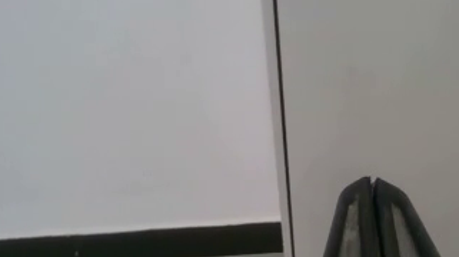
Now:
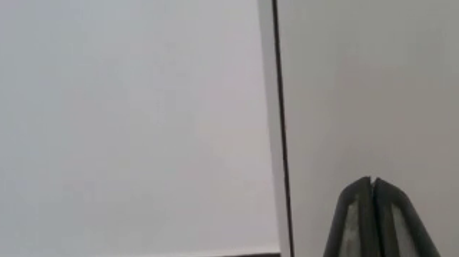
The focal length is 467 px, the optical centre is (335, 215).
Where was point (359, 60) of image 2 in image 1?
[342, 23]
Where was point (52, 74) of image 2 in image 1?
[72, 52]
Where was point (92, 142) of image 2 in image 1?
[107, 115]
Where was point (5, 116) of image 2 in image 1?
[29, 91]
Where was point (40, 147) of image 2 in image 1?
[61, 120]
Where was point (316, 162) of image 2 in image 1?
[308, 112]
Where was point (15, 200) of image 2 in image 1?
[36, 170]
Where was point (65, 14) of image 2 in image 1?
out of view
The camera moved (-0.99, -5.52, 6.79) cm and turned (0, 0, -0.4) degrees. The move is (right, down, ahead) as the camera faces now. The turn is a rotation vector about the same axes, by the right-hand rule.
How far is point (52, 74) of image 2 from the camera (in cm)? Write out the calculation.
Same point in image 1: (72, 52)
Lens distortion: small
Without the rotation = (72, 52) rotated by (0, 0, 0.4) degrees = (73, 50)
Shift in y = 50 − 74 = -24 px
Pixels from centre = 50 − 215 = -165 px
Depth = (focal length × move down − pixels from centre × move ahead) / shift = (467 × (-5.52) − (-165) × 6.79) / (-24) = (-2577.84 − (-1120.35)) / (-24) = -1457.49 / (-24) = 60.7 cm
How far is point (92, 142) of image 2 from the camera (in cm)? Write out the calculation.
Same point in image 1: (107, 115)
Lens distortion: small
Without the rotation = (107, 115) rotated by (0, 0, 0.4) degrees = (108, 113)
Shift in y = 113 − 142 = -29 px
Pixels from centre = 113 − 215 = -102 px
Depth = (focal length × move down − pixels from centre × move ahead) / shift = (467 × (-5.52) − (-102) × 6.79) / (-29) = (-2577.84 − (-692.58)) / (-29) = -1885.26 / (-29) = 65.0 cm
